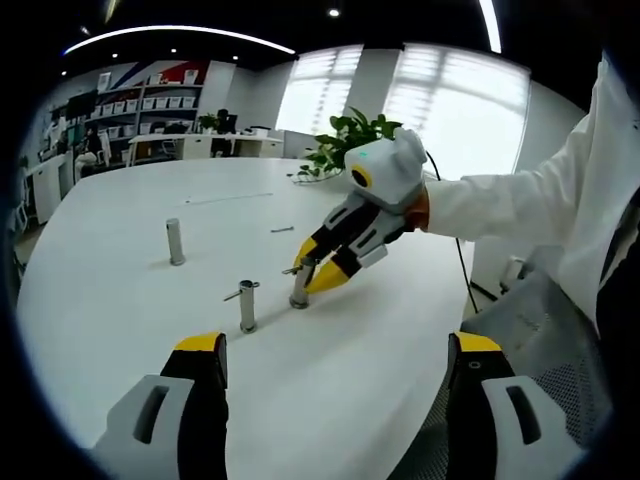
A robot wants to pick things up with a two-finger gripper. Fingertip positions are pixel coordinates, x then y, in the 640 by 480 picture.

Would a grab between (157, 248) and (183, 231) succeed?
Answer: Yes

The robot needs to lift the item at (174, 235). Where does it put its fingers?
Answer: [[161, 243], [187, 238]]

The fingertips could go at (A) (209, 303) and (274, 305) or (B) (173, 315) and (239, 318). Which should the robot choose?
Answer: A

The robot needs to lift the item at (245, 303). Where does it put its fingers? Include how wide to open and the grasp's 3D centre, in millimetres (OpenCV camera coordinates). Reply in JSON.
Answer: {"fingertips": [[231, 291], [260, 326]], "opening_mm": 54, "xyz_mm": [-88, 62, 187]}

